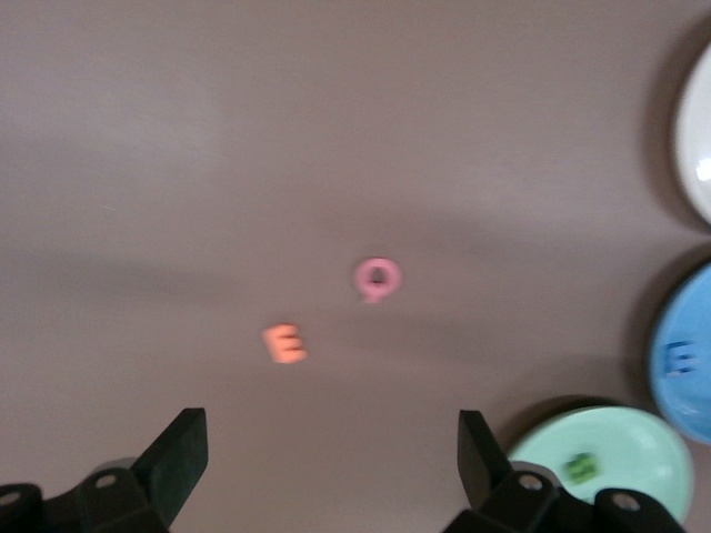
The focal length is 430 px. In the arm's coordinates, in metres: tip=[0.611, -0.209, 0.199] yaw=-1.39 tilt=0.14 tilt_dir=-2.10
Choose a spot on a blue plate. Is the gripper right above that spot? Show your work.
Blue plate: pixel (680, 358)
Going straight down, the gripper lands at: (320, 302)
Offset right in the image ≈ 0.340 m
Offset up in the image ≈ -0.071 m
Image right, in the arm's axes = (cos(yaw), sin(yaw)) = (cos(-1.39), sin(-1.39)) = (0.180, -0.984)
Image up, in the arm's axes = (-sin(yaw), cos(yaw)) = (0.984, 0.180)
Move = offset right × image right + offset up × image up = 0.340 × (0.180, -0.984) + (-0.071) × (0.984, 0.180) = (-0.009, -0.347) m
Goal = tip + move = (0.611, -0.209) + (-0.009, -0.347) = (0.602, -0.556) m
Length of the move = √((-0.009)² + (-0.347)²) = 0.347 m
Lined up (within 0.02 m)? 0.347 ≥ 0.02, so no
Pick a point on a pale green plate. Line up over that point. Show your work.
Pale green plate: pixel (598, 449)
Going straight down, the gripper lands at: (320, 302)
Offset right in the image ≈ 0.267 m
Offset up in the image ≈ -0.164 m
Image right, in the arm's axes = (cos(yaw), sin(yaw)) = (cos(-1.39), sin(-1.39)) = (0.180, -0.984)
Image up, in the arm's axes = (-sin(yaw), cos(yaw)) = (0.984, 0.180)
Move = offset right × image right + offset up × image up = 0.267 × (0.180, -0.984) + (-0.164) × (0.984, 0.180) = (-0.113, -0.292) m
Goal = tip + move = (0.611, -0.209) + (-0.113, -0.292) = (0.498, -0.501) m
Length of the move = √((-0.113)² + (-0.292)²) = 0.313 m
Lined up already (within 0.02 m)? 0.313 ≥ 0.02, so no
